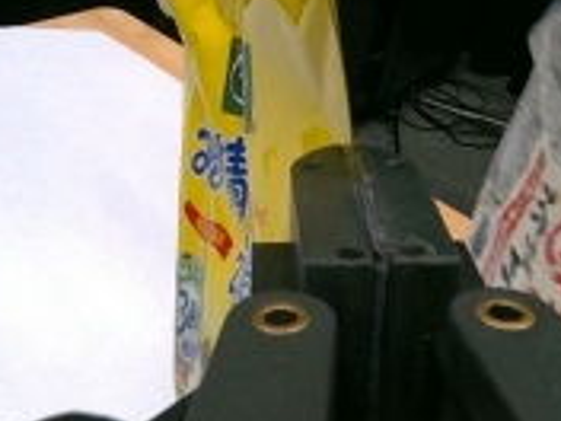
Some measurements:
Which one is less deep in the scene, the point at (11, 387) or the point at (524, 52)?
The point at (11, 387) and the point at (524, 52) differ in depth, and the closer of them is the point at (11, 387).
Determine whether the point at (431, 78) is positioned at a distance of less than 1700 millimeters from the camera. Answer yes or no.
No.
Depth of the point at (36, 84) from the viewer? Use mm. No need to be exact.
In camera coordinates, the point at (36, 84) has a depth of 619 millimeters.
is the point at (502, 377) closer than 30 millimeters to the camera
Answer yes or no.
No.
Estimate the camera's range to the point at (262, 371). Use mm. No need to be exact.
The point at (262, 371) has a depth from the camera of 64 millimeters.
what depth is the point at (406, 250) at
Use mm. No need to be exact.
The point at (406, 250) appears at a camera distance of 83 millimeters.
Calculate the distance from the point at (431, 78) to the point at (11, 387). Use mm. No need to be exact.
The distance of the point at (431, 78) from the point at (11, 387) is about 1992 millimeters.
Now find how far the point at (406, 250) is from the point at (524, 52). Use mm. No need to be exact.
Taking depth into account, the point at (524, 52) and the point at (406, 250) are 2364 millimeters apart.
